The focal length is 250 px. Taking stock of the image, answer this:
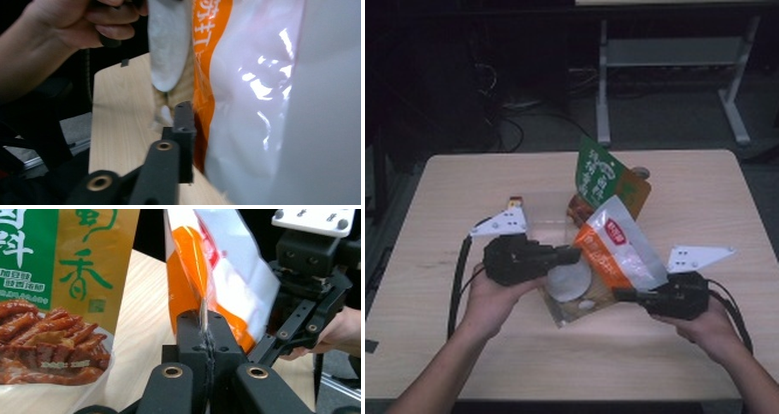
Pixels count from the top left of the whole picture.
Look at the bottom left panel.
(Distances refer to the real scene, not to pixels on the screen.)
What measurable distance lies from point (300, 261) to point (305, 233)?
22 mm

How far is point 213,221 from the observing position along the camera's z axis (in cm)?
14.7

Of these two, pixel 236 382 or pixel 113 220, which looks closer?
pixel 236 382

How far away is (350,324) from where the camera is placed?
0.954 feet

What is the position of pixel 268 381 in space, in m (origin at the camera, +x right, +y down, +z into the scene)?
(0.024, 0.019, 0.069)

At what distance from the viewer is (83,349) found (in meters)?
0.23

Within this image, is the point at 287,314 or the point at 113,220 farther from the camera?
the point at 287,314

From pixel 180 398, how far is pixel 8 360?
0.22m

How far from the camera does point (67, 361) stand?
23.7 cm

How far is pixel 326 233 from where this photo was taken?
18.8cm

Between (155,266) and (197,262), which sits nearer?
(197,262)

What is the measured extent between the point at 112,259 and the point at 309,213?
6.21 inches

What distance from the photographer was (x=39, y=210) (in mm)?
170

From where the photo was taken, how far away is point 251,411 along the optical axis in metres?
0.06

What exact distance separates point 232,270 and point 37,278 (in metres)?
0.14

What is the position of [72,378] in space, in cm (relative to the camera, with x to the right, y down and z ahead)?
(-11.0, 6.7, 25.2)

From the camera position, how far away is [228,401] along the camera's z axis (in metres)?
0.08
